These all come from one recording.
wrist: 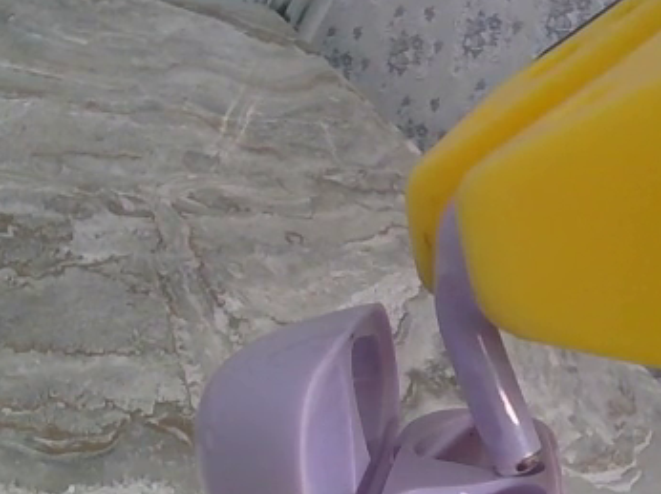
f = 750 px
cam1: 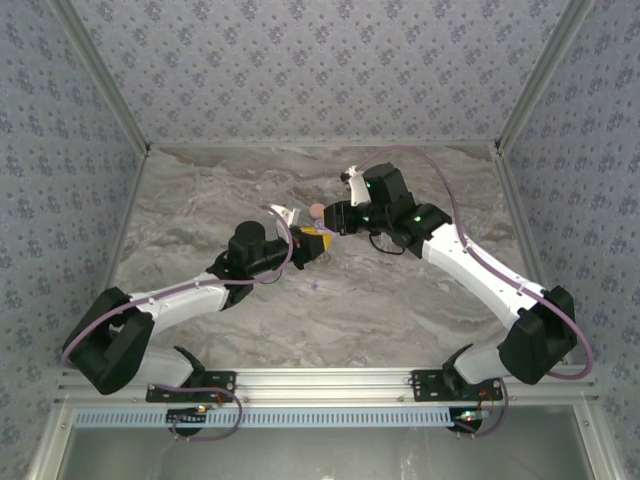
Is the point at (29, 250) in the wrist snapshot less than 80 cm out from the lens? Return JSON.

{"result": true}

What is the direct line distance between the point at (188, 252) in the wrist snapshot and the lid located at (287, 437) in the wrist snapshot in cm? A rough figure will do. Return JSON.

{"result_cm": 38}

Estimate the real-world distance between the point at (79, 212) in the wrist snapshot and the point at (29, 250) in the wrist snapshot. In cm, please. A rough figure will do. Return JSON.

{"result_cm": 4}

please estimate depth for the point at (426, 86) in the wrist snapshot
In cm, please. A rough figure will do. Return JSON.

{"result_cm": 77}

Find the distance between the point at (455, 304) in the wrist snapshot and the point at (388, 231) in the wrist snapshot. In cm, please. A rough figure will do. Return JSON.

{"result_cm": 49}

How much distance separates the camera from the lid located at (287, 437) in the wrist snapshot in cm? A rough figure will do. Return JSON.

{"result_cm": 6}

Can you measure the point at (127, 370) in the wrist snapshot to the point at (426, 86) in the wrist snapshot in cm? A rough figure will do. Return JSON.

{"result_cm": 51}

